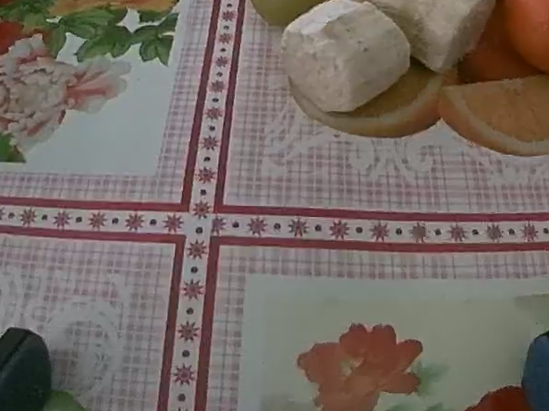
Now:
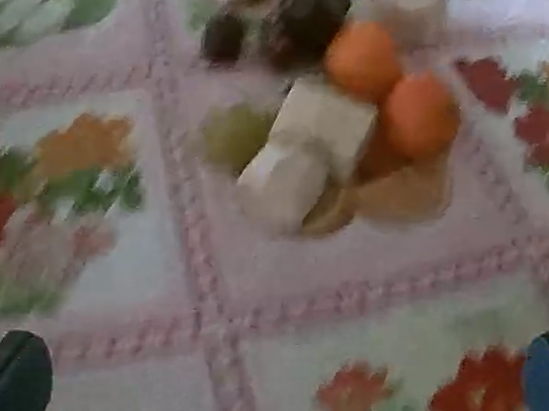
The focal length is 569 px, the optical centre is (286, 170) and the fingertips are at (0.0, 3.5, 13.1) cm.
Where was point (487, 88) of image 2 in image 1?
out of view
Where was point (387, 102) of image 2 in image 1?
out of view
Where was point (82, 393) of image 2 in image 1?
[4, 271]
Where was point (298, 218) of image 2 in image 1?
[354, 100]
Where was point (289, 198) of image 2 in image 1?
[346, 67]
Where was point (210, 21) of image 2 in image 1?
out of view
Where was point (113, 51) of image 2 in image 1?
out of view
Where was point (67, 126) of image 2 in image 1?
out of view
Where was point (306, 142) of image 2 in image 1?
out of view
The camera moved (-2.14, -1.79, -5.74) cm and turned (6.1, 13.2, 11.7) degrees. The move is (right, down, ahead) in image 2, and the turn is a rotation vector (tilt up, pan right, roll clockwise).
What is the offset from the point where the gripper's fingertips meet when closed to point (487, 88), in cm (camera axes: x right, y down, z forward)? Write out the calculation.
Match in image 1: out of view, so can't triangulate
Estimated depth ~ 26.0 cm
Right of the camera ~ 9.7 cm
Down from the camera ~ -3.9 cm
From the fingertips = (right, down, depth) - fingertips = (9.7, -3.9, 26.0) - (0.0, 3.5, 13.1) = (9.7, -7.4, 12.9) cm
Between the fingers? no
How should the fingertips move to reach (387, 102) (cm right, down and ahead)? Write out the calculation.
Match in image 1: out of view, so can't triangulate
Estimated depth ~ 21.7 cm
Right of the camera = (x - centre x) * depth / focal length = (387 - 286) * 21.7 / 569 = 3.9 cm
Down from the camera = (y - centre y) * depth / focal length = (102 - 170) * 21.7 / 569 = -2.6 cm
From the fingertips = (right, down, depth) - fingertips = (3.9, -2.6, 21.7) - (0.0, 3.5, 13.1) = (3.9, -6.1, 8.6) cm
Between the fingers? no
